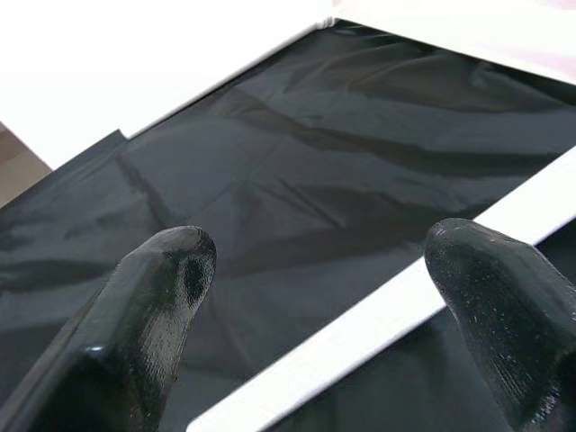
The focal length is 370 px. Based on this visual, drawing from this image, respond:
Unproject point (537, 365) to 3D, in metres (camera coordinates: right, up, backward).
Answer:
(0.041, -0.025, -0.061)

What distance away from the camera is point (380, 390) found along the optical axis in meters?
0.19

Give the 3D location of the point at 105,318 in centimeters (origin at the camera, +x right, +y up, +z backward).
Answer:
(-3.1, -1.7, -6.0)

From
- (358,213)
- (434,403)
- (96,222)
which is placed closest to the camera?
(434,403)

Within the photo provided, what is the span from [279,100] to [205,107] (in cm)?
11.8

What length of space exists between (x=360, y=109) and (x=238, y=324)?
0.26m

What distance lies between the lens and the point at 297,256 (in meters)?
0.28

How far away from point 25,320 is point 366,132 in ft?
1.21

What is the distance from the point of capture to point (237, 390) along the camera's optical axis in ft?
0.72

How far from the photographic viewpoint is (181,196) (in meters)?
0.39

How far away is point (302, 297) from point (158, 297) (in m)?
0.19

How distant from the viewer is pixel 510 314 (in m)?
0.07

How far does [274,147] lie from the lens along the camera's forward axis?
15.66 inches

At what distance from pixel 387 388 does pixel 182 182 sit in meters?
0.30

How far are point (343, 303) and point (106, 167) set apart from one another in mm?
405

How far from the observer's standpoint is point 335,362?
0.21 m

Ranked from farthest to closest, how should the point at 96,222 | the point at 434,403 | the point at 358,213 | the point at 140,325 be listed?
the point at 96,222, the point at 358,213, the point at 434,403, the point at 140,325

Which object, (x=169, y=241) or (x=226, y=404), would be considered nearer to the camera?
(x=169, y=241)

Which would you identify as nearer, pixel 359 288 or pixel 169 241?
pixel 169 241

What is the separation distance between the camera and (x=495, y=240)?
77mm

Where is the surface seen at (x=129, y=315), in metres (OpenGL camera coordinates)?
(-0.027, -0.017, -0.061)

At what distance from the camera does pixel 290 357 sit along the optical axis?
0.730 feet

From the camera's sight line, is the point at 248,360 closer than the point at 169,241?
No
